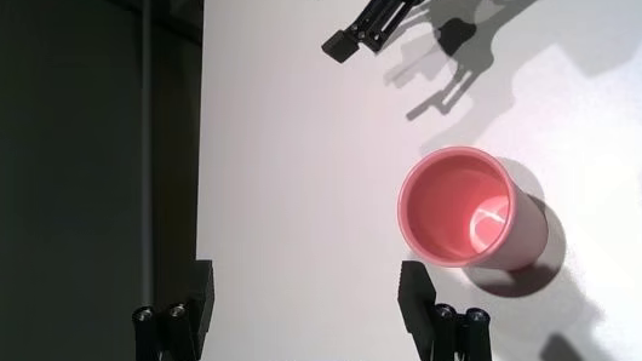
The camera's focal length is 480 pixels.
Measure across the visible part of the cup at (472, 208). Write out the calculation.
Actual span ≈ 6.3 cm
Opposite edges: (469, 267), (477, 148)
Span in pixels = √((477 - 469)² + (267 - 148)²) = 119 px
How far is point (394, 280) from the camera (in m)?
0.36
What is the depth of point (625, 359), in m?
0.25
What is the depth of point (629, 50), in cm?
29.5
